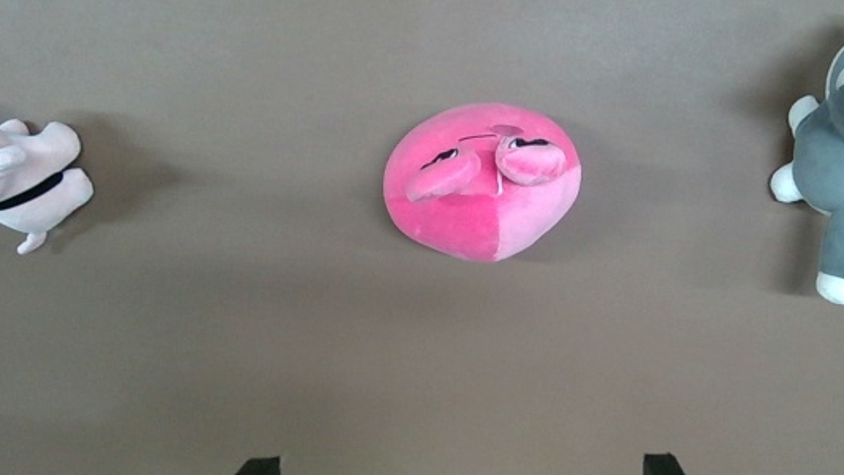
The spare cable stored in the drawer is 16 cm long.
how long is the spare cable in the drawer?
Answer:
16 cm
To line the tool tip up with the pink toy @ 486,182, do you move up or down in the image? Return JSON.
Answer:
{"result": "up"}
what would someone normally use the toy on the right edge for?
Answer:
It's a soft toy for playing with or cuddling.
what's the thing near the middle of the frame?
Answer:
A round pink plush toy with a face
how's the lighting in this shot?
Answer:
Dim, with soft shadows
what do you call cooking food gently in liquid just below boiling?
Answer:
Simmering
